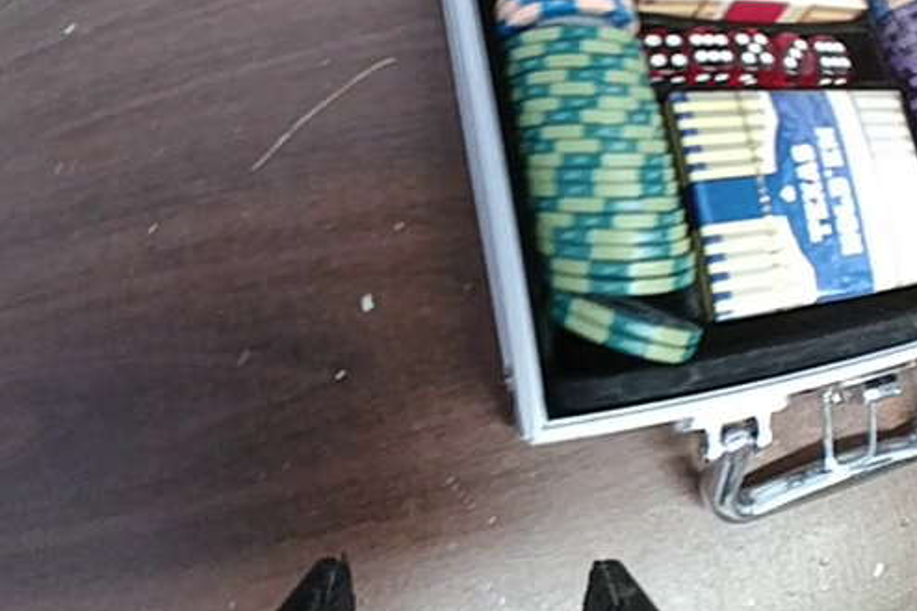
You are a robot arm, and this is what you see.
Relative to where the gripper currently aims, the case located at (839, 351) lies 9.8cm to the right and 0.8cm up.
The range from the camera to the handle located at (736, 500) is 15.6cm.
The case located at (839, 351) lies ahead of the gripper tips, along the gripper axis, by 5.9cm.
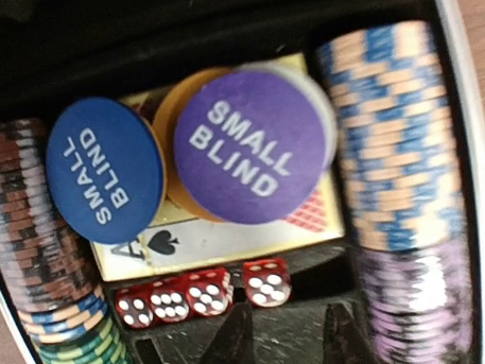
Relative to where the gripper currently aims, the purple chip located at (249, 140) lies 1.1cm to the left and 4.2cm up.
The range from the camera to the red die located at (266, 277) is 12.6cm.
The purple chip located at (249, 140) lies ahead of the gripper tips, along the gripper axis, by 3.2cm.
